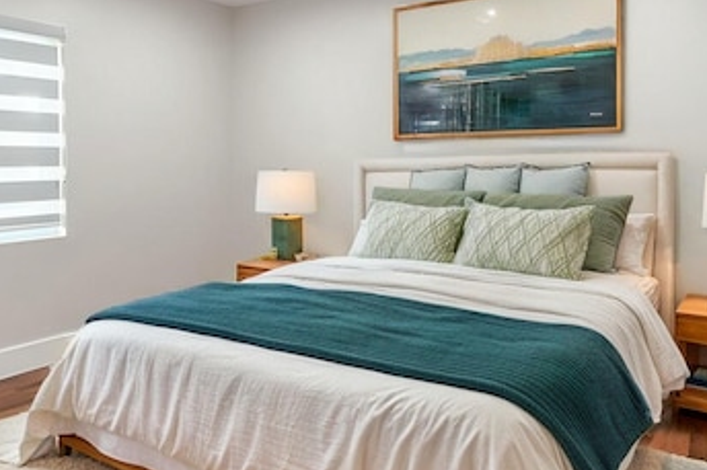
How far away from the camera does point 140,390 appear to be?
88.0 inches

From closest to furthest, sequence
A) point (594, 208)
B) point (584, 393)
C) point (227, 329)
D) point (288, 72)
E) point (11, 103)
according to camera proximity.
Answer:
point (584, 393)
point (227, 329)
point (594, 208)
point (11, 103)
point (288, 72)

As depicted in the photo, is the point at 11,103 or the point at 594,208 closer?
the point at 594,208

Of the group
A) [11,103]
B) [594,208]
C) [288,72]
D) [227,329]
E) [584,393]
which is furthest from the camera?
[288,72]

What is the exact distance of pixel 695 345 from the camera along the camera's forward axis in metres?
3.07

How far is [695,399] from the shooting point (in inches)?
112

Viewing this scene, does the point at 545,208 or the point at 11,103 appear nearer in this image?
the point at 545,208

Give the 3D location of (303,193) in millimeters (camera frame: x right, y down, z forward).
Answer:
(-339, -295, 4205)

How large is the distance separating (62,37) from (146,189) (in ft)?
3.72

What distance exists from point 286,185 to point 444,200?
121cm

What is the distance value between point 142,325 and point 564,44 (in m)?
2.70

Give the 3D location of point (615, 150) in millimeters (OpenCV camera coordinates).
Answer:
(1487, -480, 3329)

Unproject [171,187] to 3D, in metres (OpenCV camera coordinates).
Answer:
(-1.33, -0.36, 4.54)

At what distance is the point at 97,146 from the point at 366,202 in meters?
1.80

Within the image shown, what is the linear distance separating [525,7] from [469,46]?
0.42 m

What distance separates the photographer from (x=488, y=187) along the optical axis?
351 cm

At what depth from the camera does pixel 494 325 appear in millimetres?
2140

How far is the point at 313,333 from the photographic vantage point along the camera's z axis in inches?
83.5

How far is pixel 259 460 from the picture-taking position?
1916 mm

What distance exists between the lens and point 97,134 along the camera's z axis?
158 inches

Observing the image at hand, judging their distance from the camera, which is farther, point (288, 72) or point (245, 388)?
point (288, 72)

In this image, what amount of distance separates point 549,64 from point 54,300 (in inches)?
131

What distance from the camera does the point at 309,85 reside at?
4498 mm
